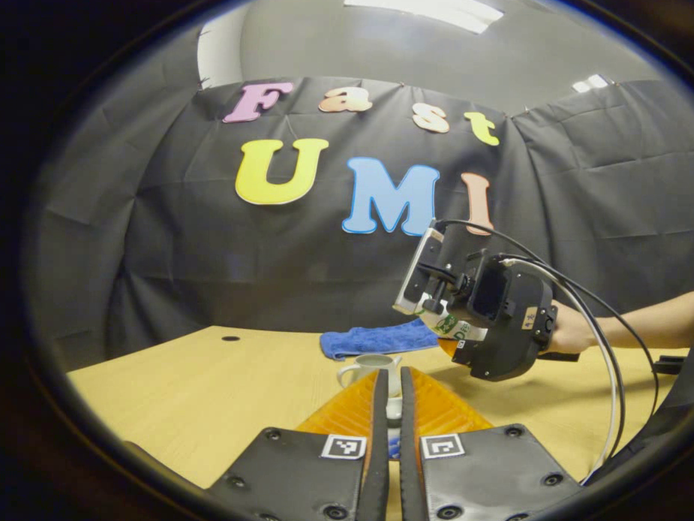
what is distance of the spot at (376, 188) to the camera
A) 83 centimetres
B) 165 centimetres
A
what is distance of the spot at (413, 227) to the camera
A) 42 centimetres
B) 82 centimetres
B
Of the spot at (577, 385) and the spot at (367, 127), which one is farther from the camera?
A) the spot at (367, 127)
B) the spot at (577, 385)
A
